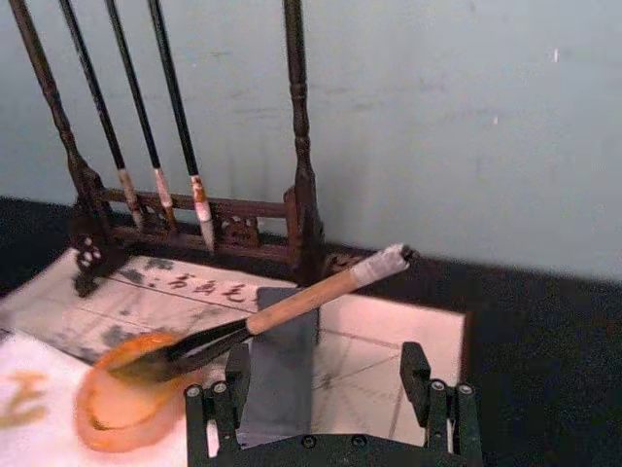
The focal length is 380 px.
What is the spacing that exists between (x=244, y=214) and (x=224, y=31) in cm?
20.0

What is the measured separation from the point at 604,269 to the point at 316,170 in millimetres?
311

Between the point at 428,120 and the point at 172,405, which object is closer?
the point at 172,405

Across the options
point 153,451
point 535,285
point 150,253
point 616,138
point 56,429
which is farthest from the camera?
point 150,253

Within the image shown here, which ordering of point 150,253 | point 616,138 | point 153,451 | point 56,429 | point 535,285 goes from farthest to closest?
point 150,253, point 535,285, point 616,138, point 56,429, point 153,451

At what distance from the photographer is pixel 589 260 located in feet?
1.235

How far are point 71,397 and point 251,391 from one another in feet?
0.597

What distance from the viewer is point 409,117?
371mm

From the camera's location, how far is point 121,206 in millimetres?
577

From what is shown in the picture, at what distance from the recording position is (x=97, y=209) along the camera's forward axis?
1.344ft

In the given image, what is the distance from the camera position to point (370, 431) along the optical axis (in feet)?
0.859

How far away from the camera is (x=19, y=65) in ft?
1.742

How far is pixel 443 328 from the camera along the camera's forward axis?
1.097 ft

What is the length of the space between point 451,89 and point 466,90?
0.044 feet

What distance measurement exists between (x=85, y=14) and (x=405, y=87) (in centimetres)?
38.7

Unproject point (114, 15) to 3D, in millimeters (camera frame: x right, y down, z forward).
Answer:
(-147, -165, 287)

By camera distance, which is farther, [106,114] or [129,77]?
[106,114]

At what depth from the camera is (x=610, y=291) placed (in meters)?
0.359

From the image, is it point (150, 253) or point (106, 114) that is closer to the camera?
point (106, 114)

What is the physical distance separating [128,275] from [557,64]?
474mm

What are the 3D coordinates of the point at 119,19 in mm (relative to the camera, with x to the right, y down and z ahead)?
(-145, -164, 290)

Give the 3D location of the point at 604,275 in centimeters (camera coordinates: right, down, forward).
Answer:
(29.5, 4.2, 37.9)

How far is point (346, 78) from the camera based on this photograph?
0.373 meters
